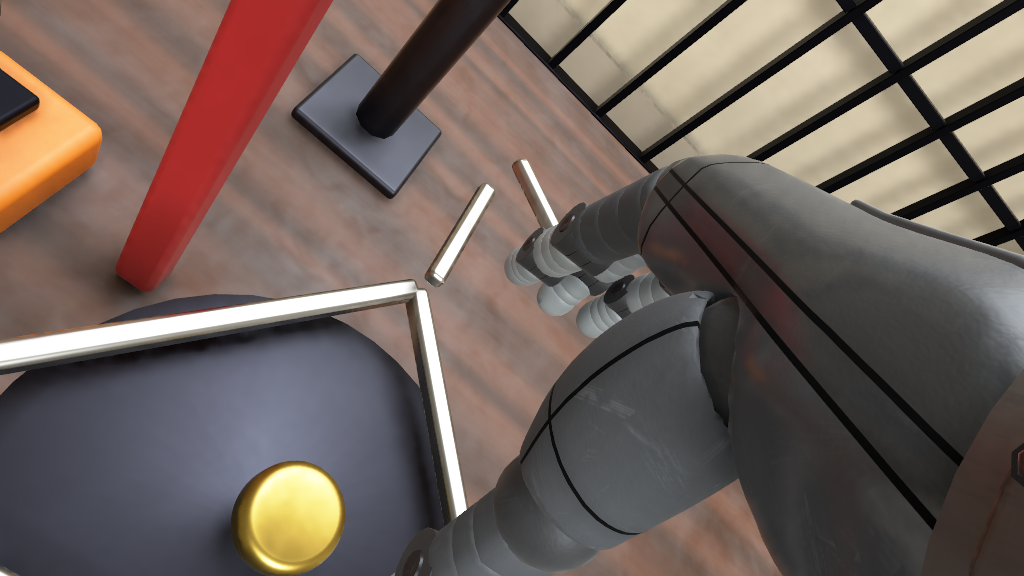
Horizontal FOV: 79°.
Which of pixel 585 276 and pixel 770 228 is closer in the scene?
pixel 770 228

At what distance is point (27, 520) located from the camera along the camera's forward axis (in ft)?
0.62

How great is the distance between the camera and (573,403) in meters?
0.08

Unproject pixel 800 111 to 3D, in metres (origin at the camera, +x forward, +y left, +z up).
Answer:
(1.755, -0.811, 0.496)

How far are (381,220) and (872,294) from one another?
461 mm

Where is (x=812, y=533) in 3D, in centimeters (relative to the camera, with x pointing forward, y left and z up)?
(5.8, -2.8, -2.3)

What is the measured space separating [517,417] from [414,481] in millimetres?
238

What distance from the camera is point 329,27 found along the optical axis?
0.54 metres

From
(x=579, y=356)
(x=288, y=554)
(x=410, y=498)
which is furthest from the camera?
(x=410, y=498)

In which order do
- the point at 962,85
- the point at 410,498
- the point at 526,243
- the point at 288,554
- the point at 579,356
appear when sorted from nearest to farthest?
the point at 579,356 → the point at 526,243 → the point at 288,554 → the point at 410,498 → the point at 962,85

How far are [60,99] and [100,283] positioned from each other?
102 mm

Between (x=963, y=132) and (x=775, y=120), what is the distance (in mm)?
467

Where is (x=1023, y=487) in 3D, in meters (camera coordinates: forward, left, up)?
(0.038, -0.032, -0.012)

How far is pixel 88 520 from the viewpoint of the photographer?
0.644 ft

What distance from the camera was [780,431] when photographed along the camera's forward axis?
6.1 centimetres

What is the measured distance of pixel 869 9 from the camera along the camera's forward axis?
1427 mm

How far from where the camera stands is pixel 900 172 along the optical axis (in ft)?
5.85

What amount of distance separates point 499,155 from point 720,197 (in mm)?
544

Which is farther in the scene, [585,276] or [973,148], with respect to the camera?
[973,148]

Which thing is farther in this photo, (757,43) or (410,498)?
(757,43)

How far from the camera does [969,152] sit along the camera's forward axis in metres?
1.69

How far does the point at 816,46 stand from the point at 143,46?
1.66m

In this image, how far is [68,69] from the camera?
389mm
